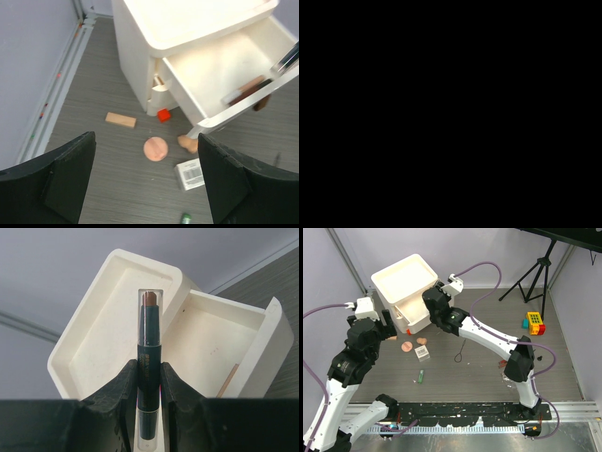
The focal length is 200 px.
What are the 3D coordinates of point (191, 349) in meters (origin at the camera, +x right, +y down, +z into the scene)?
(0.067, 0.015, 0.318)

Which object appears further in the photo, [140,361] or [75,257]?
[75,257]

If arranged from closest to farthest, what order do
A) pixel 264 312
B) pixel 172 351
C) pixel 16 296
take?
pixel 264 312
pixel 172 351
pixel 16 296

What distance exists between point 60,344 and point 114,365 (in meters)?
0.154

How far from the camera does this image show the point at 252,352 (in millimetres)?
194

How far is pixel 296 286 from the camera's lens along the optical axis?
0.398 m

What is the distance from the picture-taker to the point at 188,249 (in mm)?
441

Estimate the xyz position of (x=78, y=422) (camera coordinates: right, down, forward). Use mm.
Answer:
(-15, 18, 43)

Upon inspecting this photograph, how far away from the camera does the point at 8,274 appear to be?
1.534ft

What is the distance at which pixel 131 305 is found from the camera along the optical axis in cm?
34.0

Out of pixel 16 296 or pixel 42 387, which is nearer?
pixel 16 296

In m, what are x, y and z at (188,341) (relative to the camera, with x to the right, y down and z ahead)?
(0.064, 0.003, 0.327)

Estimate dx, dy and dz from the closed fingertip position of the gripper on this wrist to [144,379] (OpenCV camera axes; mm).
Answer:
(-3, 6, -16)

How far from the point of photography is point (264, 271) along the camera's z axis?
0.457 m

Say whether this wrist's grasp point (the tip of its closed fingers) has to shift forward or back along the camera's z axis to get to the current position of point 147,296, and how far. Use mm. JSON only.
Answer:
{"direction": "back", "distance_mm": 18}

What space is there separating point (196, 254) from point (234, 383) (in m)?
0.347

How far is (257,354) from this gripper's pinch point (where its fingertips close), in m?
0.112

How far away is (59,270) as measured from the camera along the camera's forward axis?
465mm

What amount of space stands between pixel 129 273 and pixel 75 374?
0.709ft

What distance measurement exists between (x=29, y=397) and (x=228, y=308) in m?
0.543

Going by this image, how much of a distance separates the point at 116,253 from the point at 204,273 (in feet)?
0.758

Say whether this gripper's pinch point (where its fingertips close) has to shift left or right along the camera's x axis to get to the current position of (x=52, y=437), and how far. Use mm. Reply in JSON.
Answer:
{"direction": "left", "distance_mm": 16}

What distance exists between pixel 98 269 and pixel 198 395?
1.468 feet

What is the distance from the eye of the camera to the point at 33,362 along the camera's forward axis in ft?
1.912

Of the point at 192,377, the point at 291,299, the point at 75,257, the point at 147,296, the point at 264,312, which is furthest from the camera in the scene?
the point at 75,257

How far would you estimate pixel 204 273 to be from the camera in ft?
1.626

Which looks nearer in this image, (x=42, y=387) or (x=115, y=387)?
(x=115, y=387)
